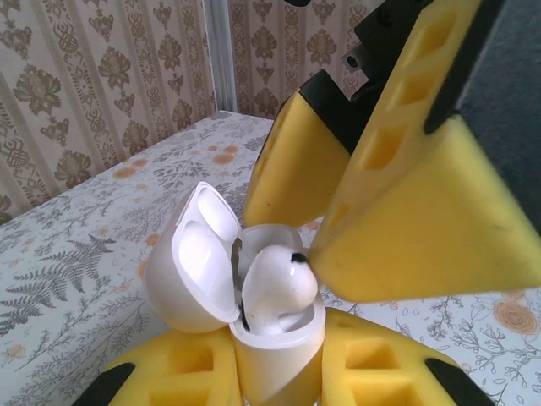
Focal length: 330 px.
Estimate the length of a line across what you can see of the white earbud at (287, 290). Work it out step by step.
True span ≈ 1.6 cm
Opposite edges: (243, 290), (317, 290)
Span in pixels = 317 − 243 = 74 px
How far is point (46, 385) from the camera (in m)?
0.293
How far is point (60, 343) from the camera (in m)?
0.325
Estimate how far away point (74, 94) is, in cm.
54.2
